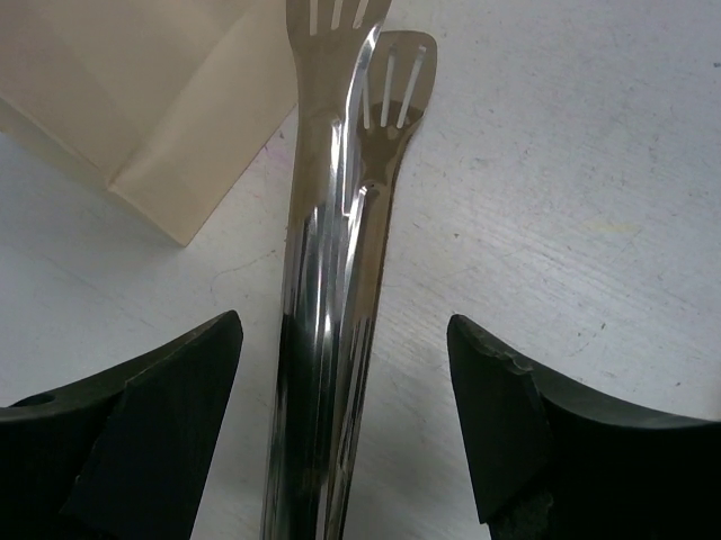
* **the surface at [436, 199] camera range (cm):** 20.2
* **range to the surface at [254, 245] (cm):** 20.0
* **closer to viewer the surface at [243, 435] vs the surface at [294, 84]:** surface at [243, 435]
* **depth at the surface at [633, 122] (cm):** 20.8
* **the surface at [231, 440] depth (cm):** 17.6
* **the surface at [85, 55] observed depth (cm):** 11.6
